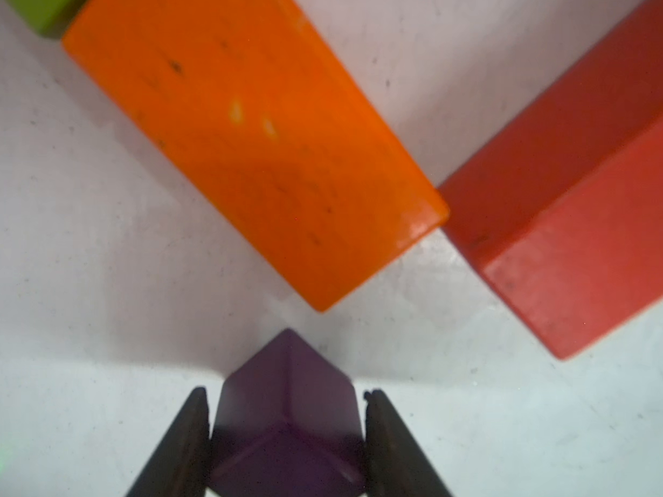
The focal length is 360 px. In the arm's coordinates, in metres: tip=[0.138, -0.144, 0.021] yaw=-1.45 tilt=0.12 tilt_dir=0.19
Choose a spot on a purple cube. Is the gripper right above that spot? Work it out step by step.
Purple cube: at (286, 439)
Spot straight below the gripper: (282, 408)
Error right in the image ≈ 0.002 m
Error up in the image ≈ 0.007 m (as if seen from straight overhead; perspective puts the point's pixel below the landing spot)
Image right, in the arm's axes = (cos(yaw), sin(yaw)) = (cos(-1.45), sin(-1.45)) = (0.121, -0.993)
Image up, in the arm's axes = (-sin(yaw), cos(yaw)) = (0.993, 0.121)
Move = error right × image right + error up × image up = 0.002 × (0.121, -0.993) + 0.007 × (0.993, 0.121) = (0.007, -0.001) m
New position = tip + move = (0.138, -0.144) + (0.007, -0.001) = (0.145, -0.145) m
Length of the move = √(0.007² + (-0.001)²) = 0.007 m
Lined up (within 0.02 m)? 0.007 < 0.02, so yes
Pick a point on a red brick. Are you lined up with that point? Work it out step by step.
Red brick: at (629, 178)
Spot straight below the gripper: (282, 408)
Error right in the image ≈ 0.058 m
Error up in the image ≈ 0.063 m
Image right, in the arm's axes = (cos(yaw), sin(yaw)) = (cos(-1.45), sin(-1.45)) = (0.121, -0.993)
Image up, in the arm's axes = (-sin(yaw), cos(yaw)) = (0.993, 0.121)
Move = error right × image right + error up × image up = 0.058 × (0.121, -0.993) + 0.063 × (0.993, 0.121) = (0.070, -0.050) m
New position = tip + move = (0.138, -0.144) + (0.070, -0.050) = (0.208, -0.194) m
Length of the move = √(0.070² + (-0.050)²) = 0.086 m
Lined up (within 0.02 m)? 0.086 ≥ 0.02, so no
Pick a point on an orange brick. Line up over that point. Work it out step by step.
Orange brick: at (254, 109)
Spot straight below the gripper: (282, 408)
Error right in the image ≈ -0.003 m
Error up in the image ≈ 0.074 m
Image right, in the arm's axes = (cos(yaw), sin(yaw)) = (cos(-1.45), sin(-1.45)) = (0.121, -0.993)
Image up, in the arm's axes = (-sin(yaw), cos(yaw)) = (0.993, 0.121)
Move = error right × image right + error up × image up = -0.003 × (0.121, -0.993) + 0.074 × (0.993, 0.121) = (0.073, 0.012) m
New position = tip + move = (0.138, -0.144) + (0.073, 0.012) = (0.211, -0.132) m
Length of the move = √(0.073² + 0.012²) = 0.074 m
Lined up before the move (within 0.02 m)? 0.074 ≥ 0.02, so no
